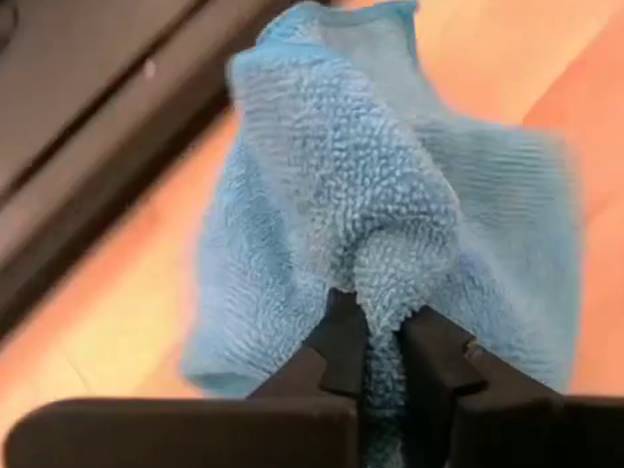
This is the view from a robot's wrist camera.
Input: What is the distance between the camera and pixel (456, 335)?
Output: In this image, the depth of pixel (456, 335) is roughly 76 millimetres.
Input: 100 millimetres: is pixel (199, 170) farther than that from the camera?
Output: yes
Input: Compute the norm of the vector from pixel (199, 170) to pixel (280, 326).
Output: Taking depth into account, pixel (199, 170) and pixel (280, 326) are 122 millimetres apart.
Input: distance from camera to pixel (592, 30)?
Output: The z-distance from the camera to pixel (592, 30) is 181 millimetres.
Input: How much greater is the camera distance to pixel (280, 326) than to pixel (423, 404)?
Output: Depth-wise, pixel (280, 326) exceeds pixel (423, 404) by 37 millimetres.
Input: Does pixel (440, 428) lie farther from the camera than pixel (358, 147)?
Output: no
